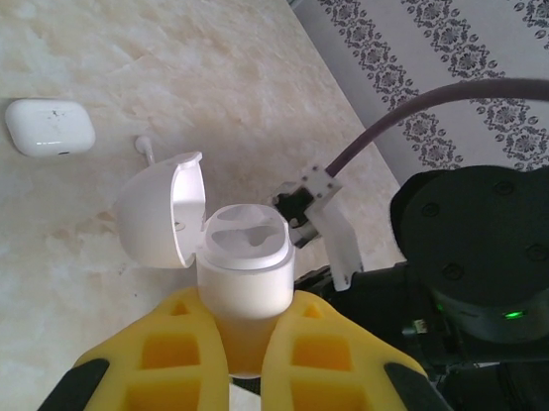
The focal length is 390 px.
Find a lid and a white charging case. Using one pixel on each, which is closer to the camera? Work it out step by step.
Lid: at (160, 207), depth ≈ 7.7 cm
White charging case: at (47, 128), depth ≈ 27.4 cm
Comparison: 7.7 < 27.4
Closer: lid
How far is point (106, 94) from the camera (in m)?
0.357
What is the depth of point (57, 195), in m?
0.278
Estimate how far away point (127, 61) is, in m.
0.398
